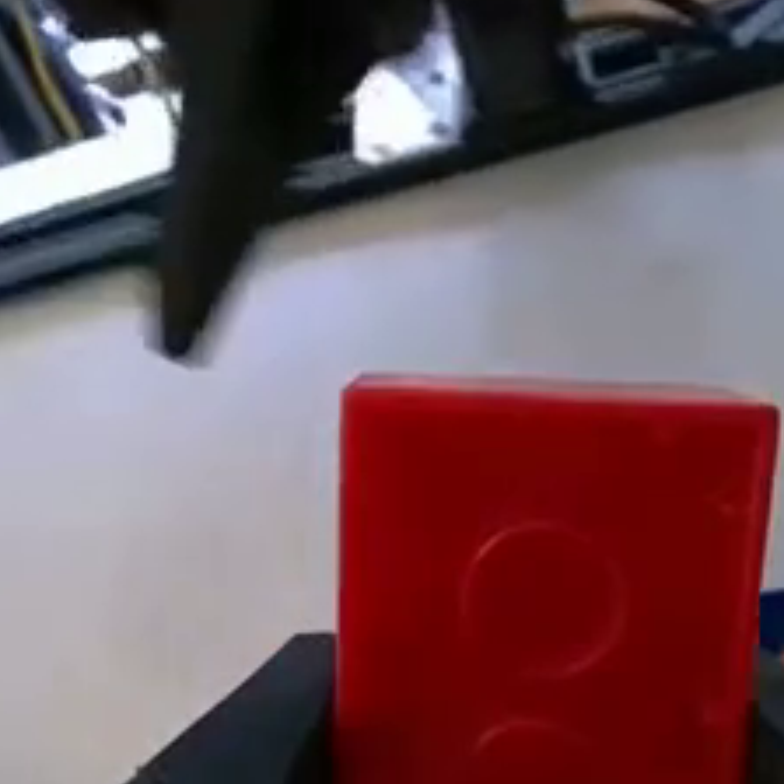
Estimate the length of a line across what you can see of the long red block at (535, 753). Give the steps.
Real size ≈ 3.0 cm
Edge pixels: (336, 747), (742, 760)
Apparent size = √((742 − 336)² + (760 − 747)²) = 406 px
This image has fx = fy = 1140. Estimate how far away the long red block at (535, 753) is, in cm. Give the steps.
Depth = focal length × real size ÷ apparent size = 1140 × 3.0 ÷ 406 = 8.4 cm
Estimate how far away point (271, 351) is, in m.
0.503
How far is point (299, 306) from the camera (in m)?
0.520
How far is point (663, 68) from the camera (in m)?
0.532
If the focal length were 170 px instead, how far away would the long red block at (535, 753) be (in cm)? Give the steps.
Depth = focal length × real size ÷ apparent size = 170 × 3.0 ÷ 406 = 1.3 cm
